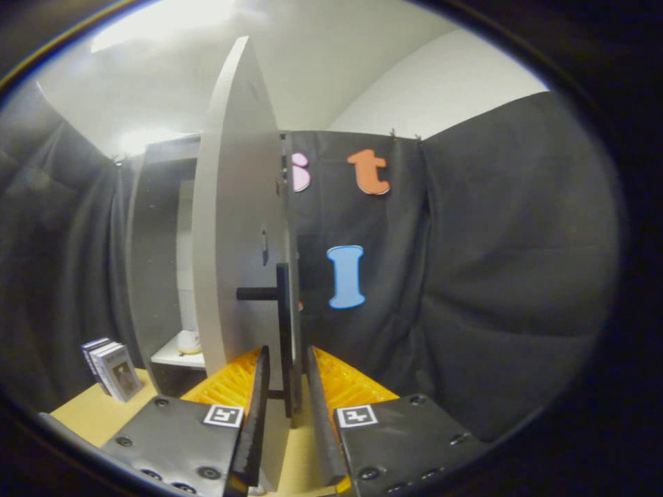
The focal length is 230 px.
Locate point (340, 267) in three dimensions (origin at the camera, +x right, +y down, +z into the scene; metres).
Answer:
(0.036, 0.081, 0.851)

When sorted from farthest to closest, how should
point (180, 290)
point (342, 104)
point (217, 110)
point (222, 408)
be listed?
point (342, 104)
point (180, 290)
point (217, 110)
point (222, 408)

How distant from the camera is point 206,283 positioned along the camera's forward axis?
112 mm

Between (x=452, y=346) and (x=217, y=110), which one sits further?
(x=452, y=346)

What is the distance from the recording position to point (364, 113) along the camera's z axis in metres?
1.431

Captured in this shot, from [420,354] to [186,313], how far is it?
90.8 cm

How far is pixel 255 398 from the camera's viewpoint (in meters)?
0.074

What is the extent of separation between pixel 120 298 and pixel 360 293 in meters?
1.092

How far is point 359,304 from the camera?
0.852 metres

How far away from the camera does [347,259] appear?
858 millimetres

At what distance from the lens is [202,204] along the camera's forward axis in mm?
116

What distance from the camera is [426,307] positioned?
83.9cm

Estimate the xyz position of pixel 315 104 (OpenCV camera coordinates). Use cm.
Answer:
(-8.2, -149.7, 165.5)

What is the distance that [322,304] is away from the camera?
0.828 meters

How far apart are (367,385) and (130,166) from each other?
137.1 centimetres

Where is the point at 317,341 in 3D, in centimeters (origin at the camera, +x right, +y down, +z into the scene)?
(-4.5, 41.3, 81.1)

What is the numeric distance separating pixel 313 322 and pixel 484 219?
2.498 ft

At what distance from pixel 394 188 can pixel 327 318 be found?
668 mm

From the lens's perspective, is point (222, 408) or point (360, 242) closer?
point (222, 408)

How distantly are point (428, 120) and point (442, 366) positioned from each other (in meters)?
1.281

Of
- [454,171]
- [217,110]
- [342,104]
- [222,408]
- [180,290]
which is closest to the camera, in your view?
[222,408]

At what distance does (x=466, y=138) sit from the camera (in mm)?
676

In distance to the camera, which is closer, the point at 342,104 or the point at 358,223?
the point at 358,223
